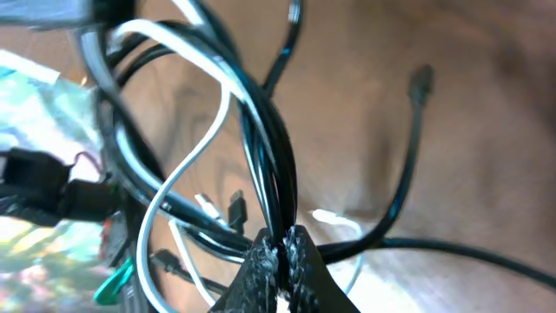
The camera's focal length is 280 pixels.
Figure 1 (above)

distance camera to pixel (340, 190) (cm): 22
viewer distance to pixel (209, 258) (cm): 30
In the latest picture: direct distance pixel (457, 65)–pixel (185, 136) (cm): 34
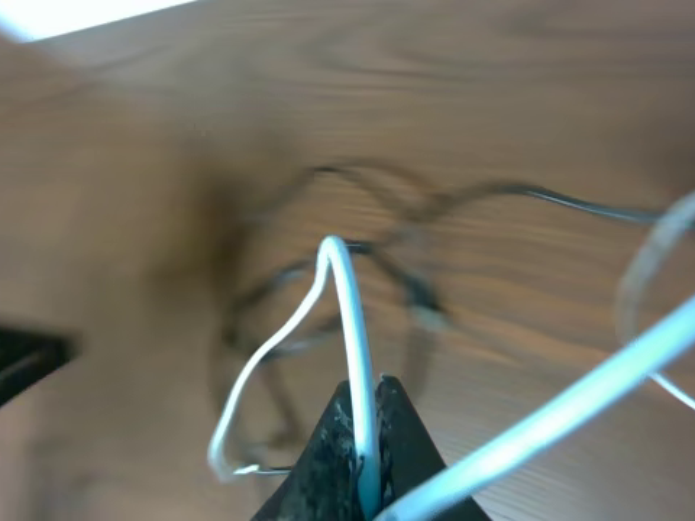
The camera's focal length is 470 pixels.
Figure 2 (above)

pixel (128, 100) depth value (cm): 60
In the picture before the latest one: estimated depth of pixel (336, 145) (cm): 23
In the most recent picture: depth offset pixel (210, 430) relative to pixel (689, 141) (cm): 12
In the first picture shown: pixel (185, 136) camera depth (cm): 41
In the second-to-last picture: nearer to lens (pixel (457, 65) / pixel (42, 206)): pixel (457, 65)
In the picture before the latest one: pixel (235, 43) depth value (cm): 39
